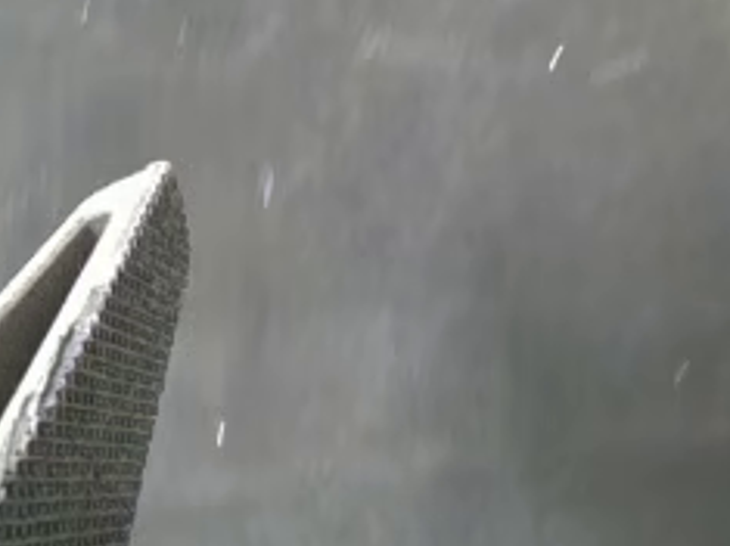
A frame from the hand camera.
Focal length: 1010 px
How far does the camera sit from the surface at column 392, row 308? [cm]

It's roughly 28.7 cm from the lens.

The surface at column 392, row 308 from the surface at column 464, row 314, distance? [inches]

Roughly 0.8 in.

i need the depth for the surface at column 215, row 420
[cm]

About 28.4 cm.

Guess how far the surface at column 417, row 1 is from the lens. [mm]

328 mm.

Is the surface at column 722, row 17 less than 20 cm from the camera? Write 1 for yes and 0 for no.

0

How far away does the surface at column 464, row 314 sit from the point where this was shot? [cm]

Roughly 28.3 cm from the viewpoint.

